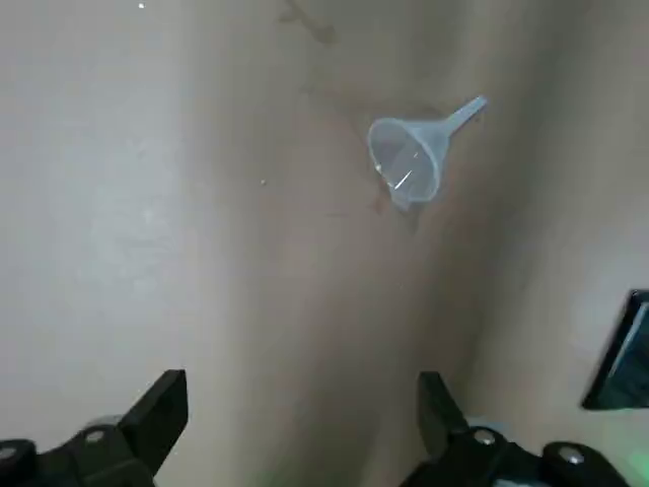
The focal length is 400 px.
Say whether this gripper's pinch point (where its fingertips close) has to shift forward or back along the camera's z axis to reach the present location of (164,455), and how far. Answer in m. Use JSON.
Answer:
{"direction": "back", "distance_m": 0.034}

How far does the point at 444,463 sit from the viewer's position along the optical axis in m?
0.08

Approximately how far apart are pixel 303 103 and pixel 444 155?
0.527 ft

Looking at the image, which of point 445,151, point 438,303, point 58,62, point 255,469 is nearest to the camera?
point 58,62

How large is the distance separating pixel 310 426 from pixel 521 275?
0.34m

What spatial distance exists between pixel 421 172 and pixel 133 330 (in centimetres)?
35.2

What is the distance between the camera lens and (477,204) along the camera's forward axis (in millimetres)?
451

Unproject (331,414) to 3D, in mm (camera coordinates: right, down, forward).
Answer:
(6, 219, 518)

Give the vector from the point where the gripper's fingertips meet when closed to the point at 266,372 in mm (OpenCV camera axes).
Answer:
(-64, 98, 317)

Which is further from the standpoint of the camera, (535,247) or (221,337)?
(535,247)

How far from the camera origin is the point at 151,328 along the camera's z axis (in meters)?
0.42

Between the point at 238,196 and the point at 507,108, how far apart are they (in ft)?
0.98

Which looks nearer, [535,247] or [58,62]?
[58,62]

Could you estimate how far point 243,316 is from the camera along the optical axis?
0.44 meters

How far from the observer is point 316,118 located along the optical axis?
1.252 ft

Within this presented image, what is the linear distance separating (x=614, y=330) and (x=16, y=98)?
2.506ft

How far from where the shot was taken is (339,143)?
0.40 meters

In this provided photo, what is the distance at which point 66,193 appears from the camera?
0.36m

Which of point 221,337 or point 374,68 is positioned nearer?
point 374,68

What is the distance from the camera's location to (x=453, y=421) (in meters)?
0.11

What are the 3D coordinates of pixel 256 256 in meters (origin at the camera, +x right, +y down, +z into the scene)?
(-0.075, 0.008, 0.419)

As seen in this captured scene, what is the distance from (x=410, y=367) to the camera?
20.37 inches

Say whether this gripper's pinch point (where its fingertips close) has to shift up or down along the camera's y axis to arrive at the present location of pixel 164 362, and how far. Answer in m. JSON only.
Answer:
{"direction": "down", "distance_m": 0.077}

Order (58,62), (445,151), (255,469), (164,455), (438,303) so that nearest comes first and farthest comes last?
(164,455)
(58,62)
(445,151)
(438,303)
(255,469)

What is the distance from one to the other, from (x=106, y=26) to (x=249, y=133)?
14.1 centimetres

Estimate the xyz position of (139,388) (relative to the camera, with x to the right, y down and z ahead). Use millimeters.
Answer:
(-213, 159, 446)

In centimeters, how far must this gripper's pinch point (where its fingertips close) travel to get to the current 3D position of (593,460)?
9.7
